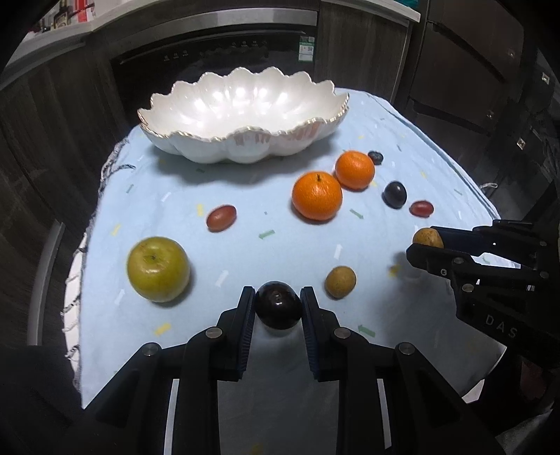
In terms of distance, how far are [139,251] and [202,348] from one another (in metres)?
0.09

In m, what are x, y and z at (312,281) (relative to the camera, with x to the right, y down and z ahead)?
(0.027, 0.033, 0.160)

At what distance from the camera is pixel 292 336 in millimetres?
136

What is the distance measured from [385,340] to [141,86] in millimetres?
751

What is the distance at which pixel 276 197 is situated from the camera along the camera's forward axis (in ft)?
0.69

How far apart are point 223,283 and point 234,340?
8.8 cm

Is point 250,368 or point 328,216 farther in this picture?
point 328,216

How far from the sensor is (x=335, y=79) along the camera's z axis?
51.8cm

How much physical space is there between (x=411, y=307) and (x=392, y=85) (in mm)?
776

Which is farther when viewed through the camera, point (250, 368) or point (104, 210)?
point (104, 210)

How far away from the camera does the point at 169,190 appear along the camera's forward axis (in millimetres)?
212

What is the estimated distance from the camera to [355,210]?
0.20 m

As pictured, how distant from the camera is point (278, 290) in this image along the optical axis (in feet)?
0.36

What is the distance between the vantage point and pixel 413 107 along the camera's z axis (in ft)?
1.71

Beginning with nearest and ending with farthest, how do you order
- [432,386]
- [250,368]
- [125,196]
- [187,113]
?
[432,386] < [250,368] < [125,196] < [187,113]

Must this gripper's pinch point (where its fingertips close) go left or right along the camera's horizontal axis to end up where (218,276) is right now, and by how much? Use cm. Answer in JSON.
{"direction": "left", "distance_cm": 4.5}

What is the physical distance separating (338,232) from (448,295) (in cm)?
12.6

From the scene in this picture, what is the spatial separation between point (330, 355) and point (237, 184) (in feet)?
0.63

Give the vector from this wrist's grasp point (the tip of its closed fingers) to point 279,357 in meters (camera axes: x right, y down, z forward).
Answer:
(0.002, 0.044, -0.004)

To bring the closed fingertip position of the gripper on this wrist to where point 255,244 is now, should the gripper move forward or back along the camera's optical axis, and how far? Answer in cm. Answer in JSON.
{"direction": "forward", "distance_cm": 4.8}

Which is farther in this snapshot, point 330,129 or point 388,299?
point 330,129

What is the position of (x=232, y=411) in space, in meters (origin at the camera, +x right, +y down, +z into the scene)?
(-0.029, 0.113, 0.103)

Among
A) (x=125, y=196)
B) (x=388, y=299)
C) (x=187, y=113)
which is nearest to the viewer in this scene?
(x=388, y=299)

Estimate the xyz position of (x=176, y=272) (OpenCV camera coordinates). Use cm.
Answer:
(-6.7, 2.2, 13.0)

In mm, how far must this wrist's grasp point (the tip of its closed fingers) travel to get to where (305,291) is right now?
25

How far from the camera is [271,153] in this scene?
209 millimetres

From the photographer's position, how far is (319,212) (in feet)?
0.58
